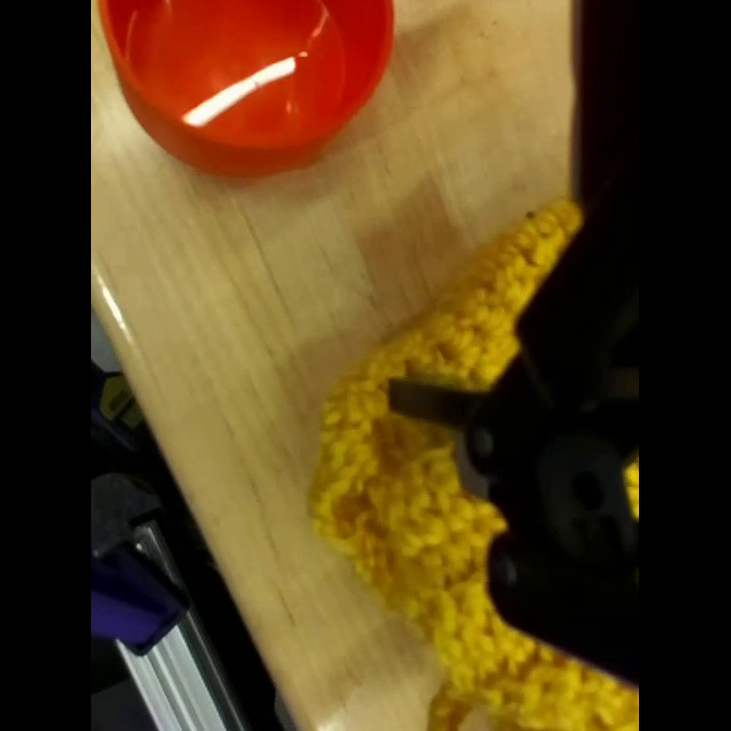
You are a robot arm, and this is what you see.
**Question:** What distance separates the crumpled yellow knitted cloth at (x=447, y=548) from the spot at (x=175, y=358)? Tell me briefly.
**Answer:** Somewhere around 9.0 cm.

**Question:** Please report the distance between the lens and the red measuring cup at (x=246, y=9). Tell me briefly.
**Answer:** Maybe 18.2 cm.

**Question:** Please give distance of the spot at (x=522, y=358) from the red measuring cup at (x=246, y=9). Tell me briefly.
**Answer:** roughly 13.3 cm

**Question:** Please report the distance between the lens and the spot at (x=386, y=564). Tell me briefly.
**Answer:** I'd estimate 17.5 cm.

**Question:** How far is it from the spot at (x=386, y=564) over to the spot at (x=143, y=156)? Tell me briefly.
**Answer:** They're about 12.2 cm apart.

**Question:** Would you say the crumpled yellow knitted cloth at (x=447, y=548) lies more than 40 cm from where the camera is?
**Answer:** no

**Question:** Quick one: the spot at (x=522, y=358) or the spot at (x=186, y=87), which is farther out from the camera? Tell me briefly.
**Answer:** The spot at (x=186, y=87), it's more distant.

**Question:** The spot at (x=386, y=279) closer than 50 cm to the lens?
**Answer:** yes

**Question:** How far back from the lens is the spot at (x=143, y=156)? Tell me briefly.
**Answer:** 18.9 cm, roughly.

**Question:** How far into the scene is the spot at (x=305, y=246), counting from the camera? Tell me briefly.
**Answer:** Estimated at 19.5 cm.

